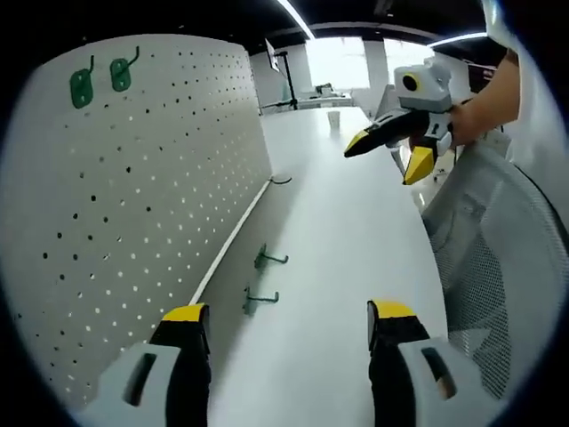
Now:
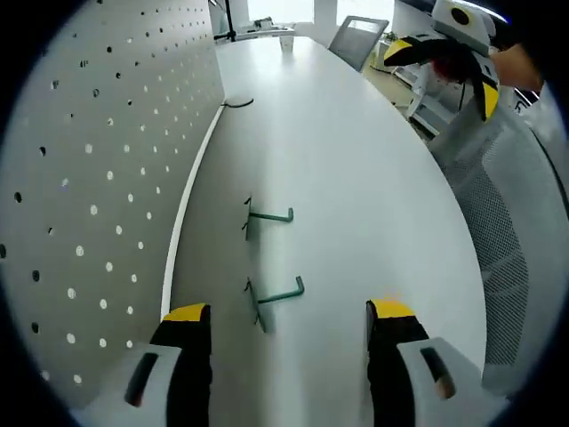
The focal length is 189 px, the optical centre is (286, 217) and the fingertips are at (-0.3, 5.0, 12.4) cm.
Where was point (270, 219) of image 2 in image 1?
[273, 260]
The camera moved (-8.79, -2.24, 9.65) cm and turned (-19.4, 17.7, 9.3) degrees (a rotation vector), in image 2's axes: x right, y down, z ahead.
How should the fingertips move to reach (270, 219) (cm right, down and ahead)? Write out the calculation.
Match in image 1: (273, 260)
Lens distortion: small
Corrected for the turn = (273, 260) rotated by (19.4, -17.7, -9.3) degrees = (214, 202)
Parallax in x = 214 − 270 = -56 px
Pixels from centre = 214 − 286 = -72 px
Depth = (focal length × move right − pixels from centre × move ahead) ÷ parallax = (189 × (-8.79) − (-72) × 9.65) ÷ (-56) = (-1661.31 − (-694.8)) ÷ (-56) = -966.51 ÷ (-56) = 17.3 cm
Right of the camera = (x − centre x) × depth ÷ focal length = (270 − 286) × 17.3 ÷ 189 = -1.5 cm
Down from the camera = (y − centre y) × depth ÷ focal length = (219 − 217) × 17.3 ÷ 189 = 0.2 cm
From the fingertips = (right, down, depth) − fingertips = (-1.5, 0.2, 17.3) − (-0.3, 5.0, 12.4) = (-1.2, -4.8, 4.9) cm
Is that point where the fingertips would close? no
